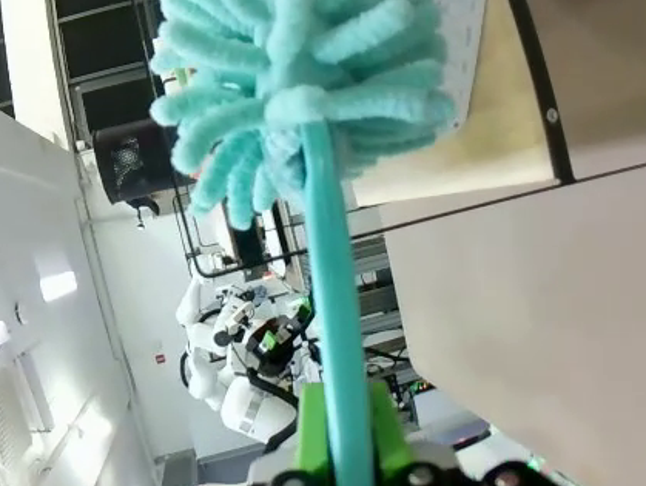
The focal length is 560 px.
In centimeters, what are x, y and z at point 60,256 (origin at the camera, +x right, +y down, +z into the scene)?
(-228.1, 11.1, 452.9)

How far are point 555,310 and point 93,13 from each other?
19.974ft

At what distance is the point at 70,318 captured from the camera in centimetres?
435.5

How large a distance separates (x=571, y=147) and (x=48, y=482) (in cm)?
342.0

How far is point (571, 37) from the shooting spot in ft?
1.47

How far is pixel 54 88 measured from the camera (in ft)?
16.93

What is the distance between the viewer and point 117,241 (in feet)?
18.73

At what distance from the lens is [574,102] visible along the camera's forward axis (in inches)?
18.63

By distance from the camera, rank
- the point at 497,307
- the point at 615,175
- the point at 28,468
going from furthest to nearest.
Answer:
the point at 28,468, the point at 497,307, the point at 615,175

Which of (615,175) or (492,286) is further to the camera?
(492,286)

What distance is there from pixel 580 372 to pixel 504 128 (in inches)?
13.76

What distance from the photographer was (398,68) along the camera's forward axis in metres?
0.13

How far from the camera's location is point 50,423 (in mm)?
3120

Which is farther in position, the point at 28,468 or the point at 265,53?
the point at 28,468

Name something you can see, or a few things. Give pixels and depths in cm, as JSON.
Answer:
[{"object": "duster", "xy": [304, 17], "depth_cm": 12.0}]

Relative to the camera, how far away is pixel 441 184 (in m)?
0.44

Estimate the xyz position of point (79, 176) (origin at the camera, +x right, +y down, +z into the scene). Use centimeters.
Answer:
(-254.9, -71.6, 549.3)

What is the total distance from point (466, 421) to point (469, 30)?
2.38m
